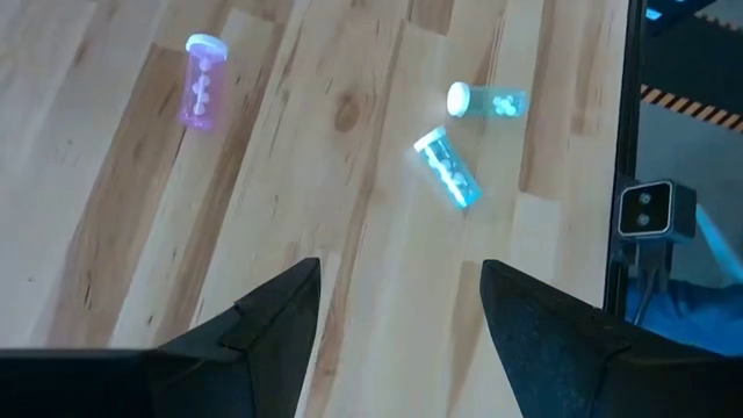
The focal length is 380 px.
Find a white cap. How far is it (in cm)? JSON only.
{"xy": [457, 99], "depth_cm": 30.6}
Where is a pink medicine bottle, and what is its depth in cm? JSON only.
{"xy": [207, 50], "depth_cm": 26.8}
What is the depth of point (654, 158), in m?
1.51
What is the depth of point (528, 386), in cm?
8.2
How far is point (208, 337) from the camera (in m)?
0.06
